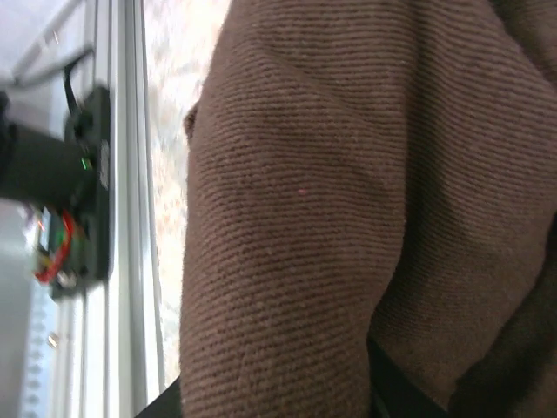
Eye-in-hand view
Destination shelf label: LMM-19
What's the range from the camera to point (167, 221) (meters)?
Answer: around 0.239 m
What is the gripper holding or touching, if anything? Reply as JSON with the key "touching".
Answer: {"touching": "brown fabric"}
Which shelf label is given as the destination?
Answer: The destination shelf label is LMM-19.
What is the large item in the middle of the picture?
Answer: Brown ribbed fabric
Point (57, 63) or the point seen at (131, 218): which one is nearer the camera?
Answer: the point seen at (131, 218)
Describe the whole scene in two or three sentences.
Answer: A piece of brown ribbed fabric fills much of the view, folded over itself above a pale, speckled surface. On the left, past the edge of that surface, there is a blurry background with a dark object and a spot of red. The dark tips of something, likely the gripper, show at the bottom edge.
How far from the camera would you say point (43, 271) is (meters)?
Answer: around 0.286 m
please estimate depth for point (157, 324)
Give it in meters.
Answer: around 0.220 m
